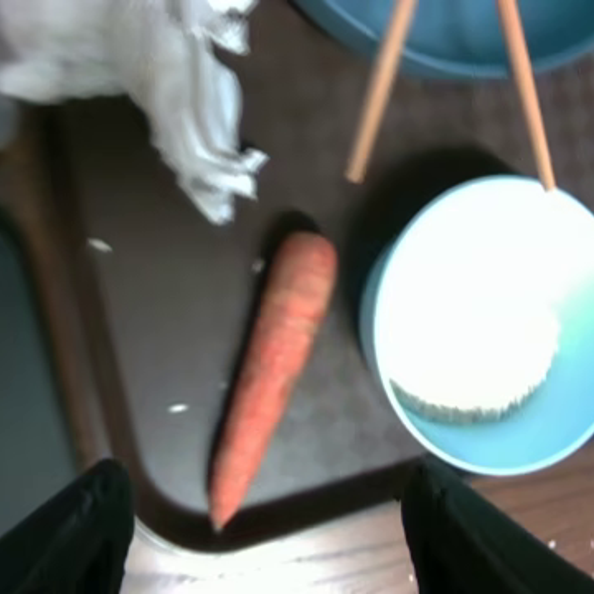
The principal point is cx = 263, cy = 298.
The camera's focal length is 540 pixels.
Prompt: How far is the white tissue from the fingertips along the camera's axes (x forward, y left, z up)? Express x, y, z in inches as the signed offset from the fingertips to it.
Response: (4.0, 2.4, 5.0)

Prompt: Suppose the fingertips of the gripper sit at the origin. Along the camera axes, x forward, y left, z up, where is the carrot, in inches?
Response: (4.8, -0.5, 1.3)

